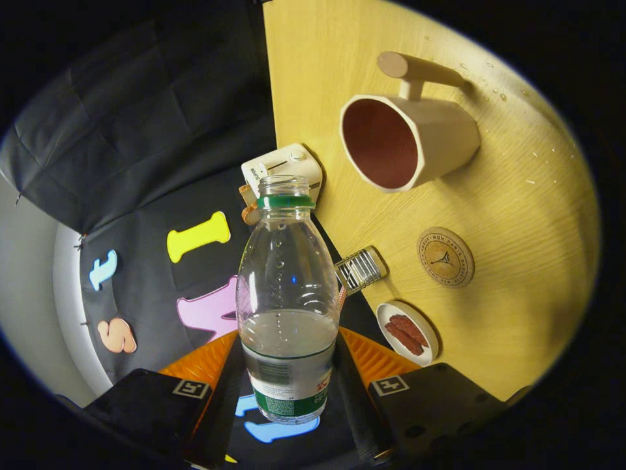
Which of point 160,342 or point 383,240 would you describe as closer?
point 383,240

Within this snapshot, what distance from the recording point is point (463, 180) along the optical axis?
174mm

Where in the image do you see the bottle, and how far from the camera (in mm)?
[287,307], 97 mm

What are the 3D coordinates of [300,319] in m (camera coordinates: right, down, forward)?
(-0.006, 0.047, 0.097)

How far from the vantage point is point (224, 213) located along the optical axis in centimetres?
80.3

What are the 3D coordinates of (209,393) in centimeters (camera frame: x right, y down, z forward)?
(-3.9, 7.2, 5.4)

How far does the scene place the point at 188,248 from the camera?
735 mm

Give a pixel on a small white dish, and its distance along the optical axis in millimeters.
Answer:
(407, 332), 342 millimeters

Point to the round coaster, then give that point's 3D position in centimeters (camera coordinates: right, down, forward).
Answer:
(445, 256), at (17.3, 3.0, 24.0)

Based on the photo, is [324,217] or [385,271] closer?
[385,271]

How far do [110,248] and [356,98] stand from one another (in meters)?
1.327

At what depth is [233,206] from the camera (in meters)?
0.815

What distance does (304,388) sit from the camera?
95 mm

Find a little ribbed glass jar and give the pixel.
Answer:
[362, 269]

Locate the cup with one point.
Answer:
(407, 140)

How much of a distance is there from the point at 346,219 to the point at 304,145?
230mm

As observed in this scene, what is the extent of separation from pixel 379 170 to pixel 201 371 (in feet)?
0.584

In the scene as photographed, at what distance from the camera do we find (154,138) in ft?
2.126

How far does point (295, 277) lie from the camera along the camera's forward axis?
0.100 metres

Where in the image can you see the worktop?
(521, 196)

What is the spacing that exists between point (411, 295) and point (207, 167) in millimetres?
1028

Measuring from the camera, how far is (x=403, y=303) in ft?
1.199

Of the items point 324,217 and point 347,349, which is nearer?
point 347,349
